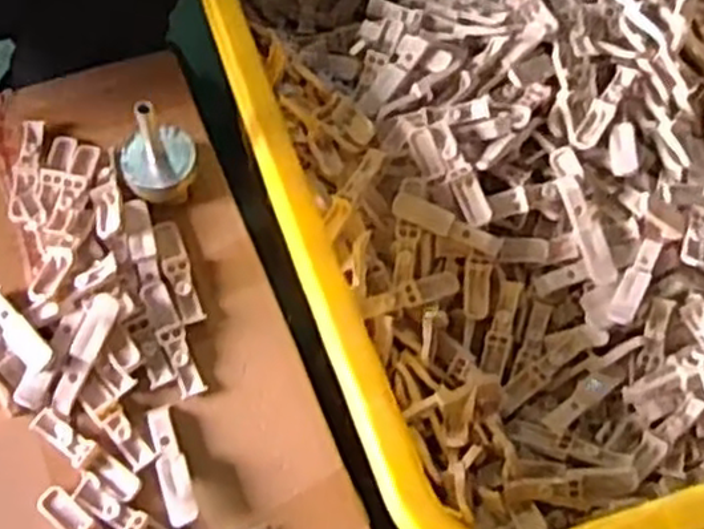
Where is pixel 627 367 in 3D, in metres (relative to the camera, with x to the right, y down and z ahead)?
(0.249, 0.094, 0.808)

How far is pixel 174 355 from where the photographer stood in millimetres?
708

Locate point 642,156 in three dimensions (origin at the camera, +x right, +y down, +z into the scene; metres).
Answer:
(0.282, -0.104, 0.885)

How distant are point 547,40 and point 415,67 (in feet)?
0.455

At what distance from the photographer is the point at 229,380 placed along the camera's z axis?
2.346ft

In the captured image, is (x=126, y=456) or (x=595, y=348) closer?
(x=126, y=456)

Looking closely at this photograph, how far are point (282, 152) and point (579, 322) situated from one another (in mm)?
320

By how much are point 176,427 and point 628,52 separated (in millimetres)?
592

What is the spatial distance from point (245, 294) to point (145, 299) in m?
0.085

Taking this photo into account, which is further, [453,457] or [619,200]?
[619,200]

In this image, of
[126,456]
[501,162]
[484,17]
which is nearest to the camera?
[126,456]

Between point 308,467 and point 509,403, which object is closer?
point 308,467

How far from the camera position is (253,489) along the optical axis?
66.3 centimetres

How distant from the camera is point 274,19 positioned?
3.252 ft

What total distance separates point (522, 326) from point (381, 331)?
0.139 meters

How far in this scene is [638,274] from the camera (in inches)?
31.85

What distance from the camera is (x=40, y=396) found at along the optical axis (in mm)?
686

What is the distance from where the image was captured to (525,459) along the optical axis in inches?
29.71

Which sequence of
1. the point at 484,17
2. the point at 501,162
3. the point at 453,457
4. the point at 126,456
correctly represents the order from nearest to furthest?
the point at 126,456 < the point at 453,457 < the point at 501,162 < the point at 484,17

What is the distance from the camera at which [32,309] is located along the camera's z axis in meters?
0.719

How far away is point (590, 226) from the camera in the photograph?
821 millimetres

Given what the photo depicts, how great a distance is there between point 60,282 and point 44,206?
94mm

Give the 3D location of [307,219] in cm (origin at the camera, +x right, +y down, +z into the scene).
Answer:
(-3.7, -3.6, 71.9)
